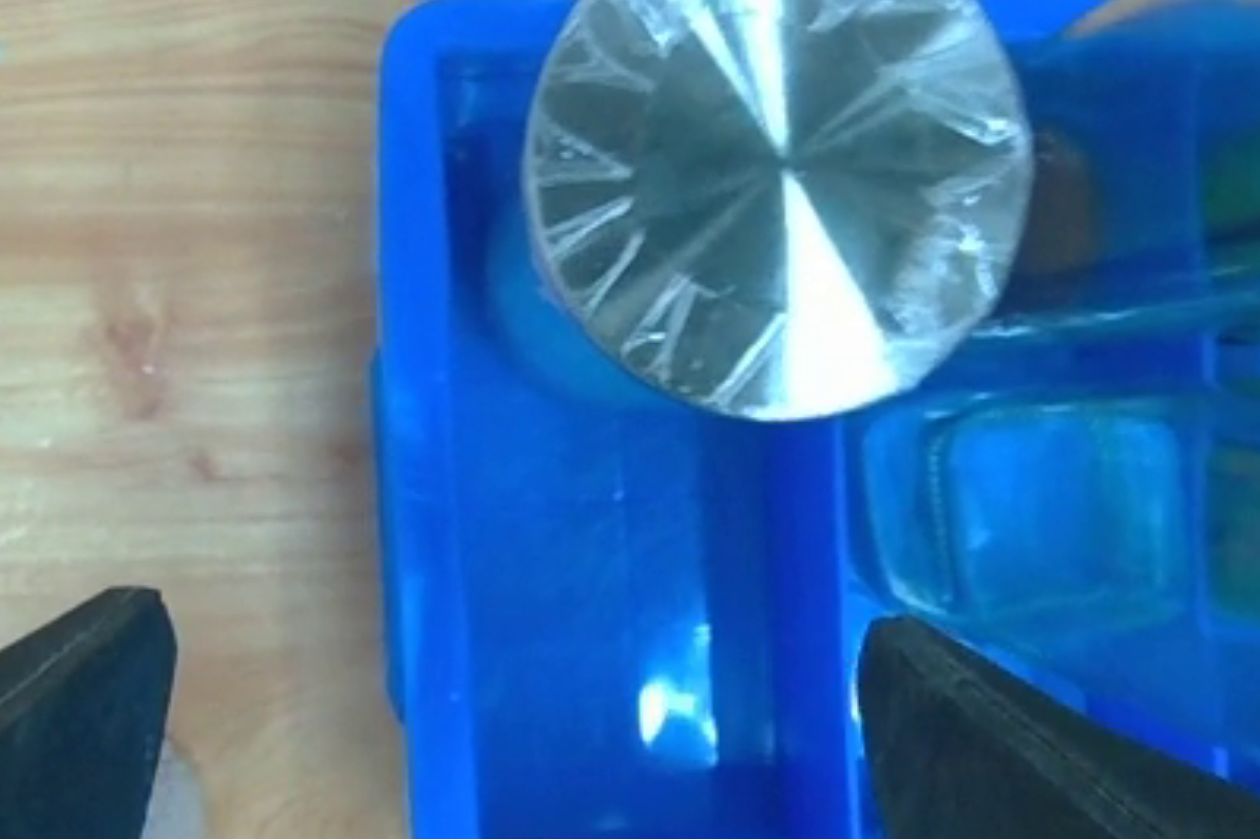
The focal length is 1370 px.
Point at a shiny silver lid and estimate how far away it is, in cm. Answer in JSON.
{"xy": [774, 121], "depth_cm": 18.1}
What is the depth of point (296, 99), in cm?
33.0
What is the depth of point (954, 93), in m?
0.182
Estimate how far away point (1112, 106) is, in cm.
22.5
